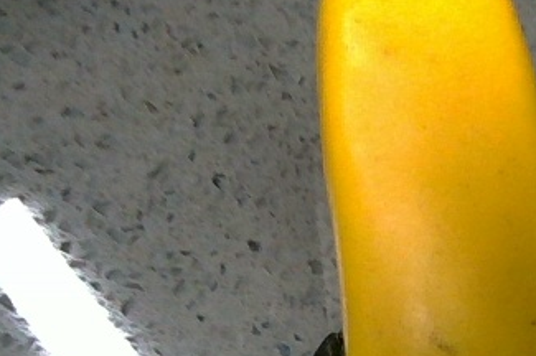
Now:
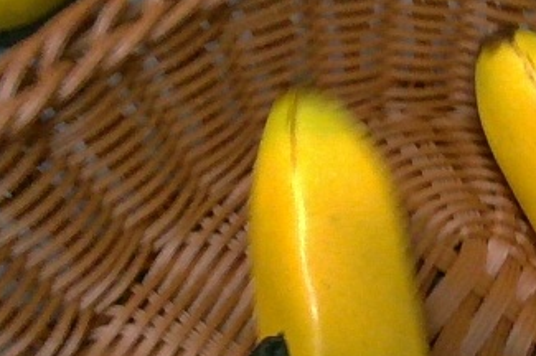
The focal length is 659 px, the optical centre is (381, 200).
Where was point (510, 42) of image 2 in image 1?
out of view
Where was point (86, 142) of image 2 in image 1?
out of view
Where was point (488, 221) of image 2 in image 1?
out of view
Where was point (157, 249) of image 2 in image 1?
out of view
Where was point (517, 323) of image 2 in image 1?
out of view
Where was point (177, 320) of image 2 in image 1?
out of view
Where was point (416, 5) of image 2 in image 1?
out of view
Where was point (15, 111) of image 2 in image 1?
out of view
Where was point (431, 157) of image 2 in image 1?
out of view
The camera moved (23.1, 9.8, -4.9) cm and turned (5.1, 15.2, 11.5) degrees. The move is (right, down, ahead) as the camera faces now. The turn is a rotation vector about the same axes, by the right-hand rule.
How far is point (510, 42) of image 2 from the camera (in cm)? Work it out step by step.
Match in image 1: out of view, so can't triangulate
Estimated depth ≈ 20.1 cm
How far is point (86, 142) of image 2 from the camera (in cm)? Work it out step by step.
Match in image 1: out of view, so can't triangulate
Estimated depth ≈ 15.4 cm
